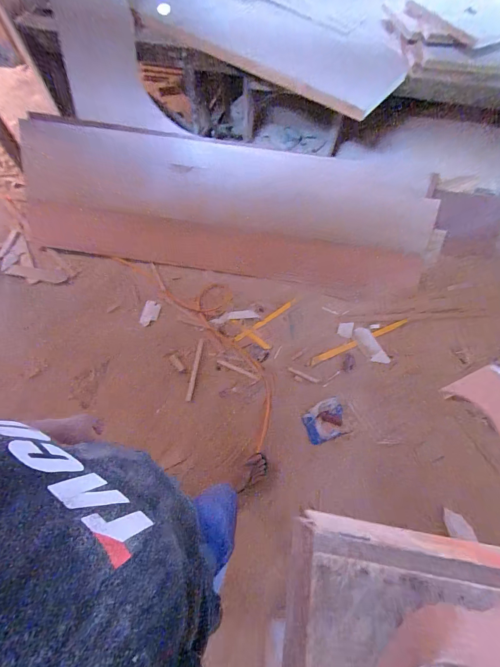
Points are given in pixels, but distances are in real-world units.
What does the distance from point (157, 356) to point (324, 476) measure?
3.549 ft

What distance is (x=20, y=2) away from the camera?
64.21 inches

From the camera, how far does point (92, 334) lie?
172.2 cm

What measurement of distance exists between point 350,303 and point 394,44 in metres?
1.594

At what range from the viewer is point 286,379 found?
1581 millimetres

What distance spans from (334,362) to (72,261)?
178.3cm

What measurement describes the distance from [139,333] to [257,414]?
0.846 meters

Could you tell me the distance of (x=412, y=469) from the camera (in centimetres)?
138.7

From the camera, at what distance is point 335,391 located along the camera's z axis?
1.536m

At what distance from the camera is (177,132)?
5.570 feet

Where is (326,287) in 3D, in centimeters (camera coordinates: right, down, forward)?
(48.9, -29.6, 184.0)

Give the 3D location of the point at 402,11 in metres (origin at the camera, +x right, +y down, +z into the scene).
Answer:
(0.910, -1.926, 1.724)

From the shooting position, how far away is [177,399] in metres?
1.538

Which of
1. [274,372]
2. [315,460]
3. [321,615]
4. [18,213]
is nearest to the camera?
[321,615]

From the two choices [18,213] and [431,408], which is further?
[18,213]

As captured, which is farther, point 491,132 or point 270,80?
point 491,132

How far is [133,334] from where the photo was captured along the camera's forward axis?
5.609 ft

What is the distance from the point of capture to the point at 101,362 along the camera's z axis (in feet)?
5.305

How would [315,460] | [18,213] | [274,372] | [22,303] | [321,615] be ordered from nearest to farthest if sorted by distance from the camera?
[321,615] < [315,460] < [274,372] < [22,303] < [18,213]

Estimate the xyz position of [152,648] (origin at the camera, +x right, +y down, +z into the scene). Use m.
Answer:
(-0.077, 0.248, 0.227)

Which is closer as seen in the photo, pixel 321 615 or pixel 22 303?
pixel 321 615

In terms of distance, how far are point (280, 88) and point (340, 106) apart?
39.4 centimetres

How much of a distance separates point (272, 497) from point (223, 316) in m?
0.977
